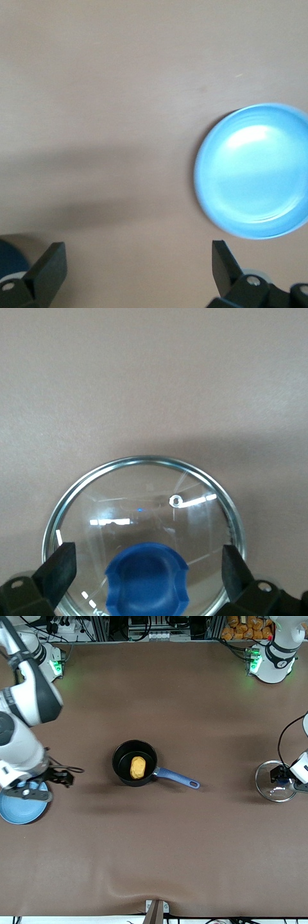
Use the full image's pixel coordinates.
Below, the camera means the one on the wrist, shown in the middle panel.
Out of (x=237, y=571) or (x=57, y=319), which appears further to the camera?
(x=57, y=319)

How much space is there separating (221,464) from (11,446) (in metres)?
0.176

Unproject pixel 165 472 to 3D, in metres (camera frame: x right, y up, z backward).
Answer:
(0.010, -0.009, -0.213)

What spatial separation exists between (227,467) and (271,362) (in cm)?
10.0

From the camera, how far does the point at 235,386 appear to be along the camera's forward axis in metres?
0.213

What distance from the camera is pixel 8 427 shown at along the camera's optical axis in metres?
0.205

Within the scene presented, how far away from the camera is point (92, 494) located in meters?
0.212

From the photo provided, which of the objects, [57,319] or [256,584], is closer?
[256,584]

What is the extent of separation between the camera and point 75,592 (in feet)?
0.709

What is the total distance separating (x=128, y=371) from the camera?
207mm

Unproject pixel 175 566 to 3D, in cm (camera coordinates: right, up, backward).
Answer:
(1.5, -7.3, -17.0)

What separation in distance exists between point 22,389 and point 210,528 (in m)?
0.196

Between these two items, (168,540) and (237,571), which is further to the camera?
(168,540)

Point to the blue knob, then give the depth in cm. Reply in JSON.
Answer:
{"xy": [147, 581], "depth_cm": 17.0}

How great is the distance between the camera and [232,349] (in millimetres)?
211

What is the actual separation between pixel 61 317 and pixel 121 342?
0.166 ft

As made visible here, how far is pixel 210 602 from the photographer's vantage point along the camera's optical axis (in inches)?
8.77

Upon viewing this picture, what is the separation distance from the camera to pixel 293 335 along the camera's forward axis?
0.212 m
